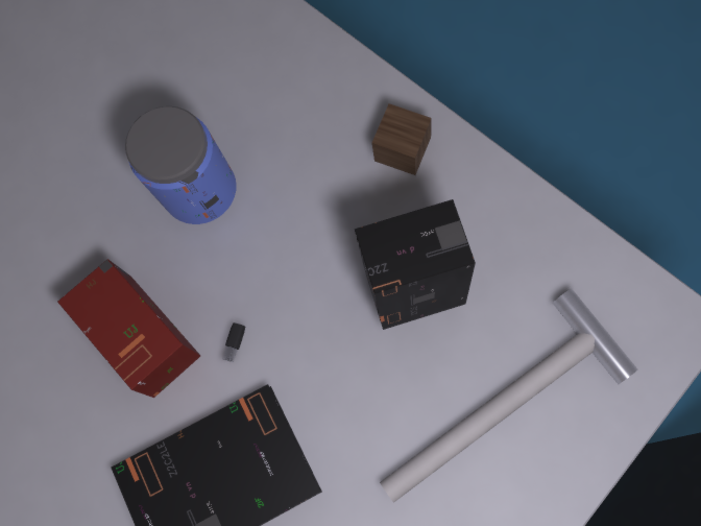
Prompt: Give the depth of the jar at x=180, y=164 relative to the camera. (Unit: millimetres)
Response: 813 mm

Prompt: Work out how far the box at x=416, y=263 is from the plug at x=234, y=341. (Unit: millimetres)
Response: 257 mm

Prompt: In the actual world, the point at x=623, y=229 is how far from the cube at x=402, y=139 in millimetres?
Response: 1064 mm

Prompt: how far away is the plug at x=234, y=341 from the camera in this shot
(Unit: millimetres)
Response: 884 mm

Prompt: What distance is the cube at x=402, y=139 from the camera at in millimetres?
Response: 892 mm

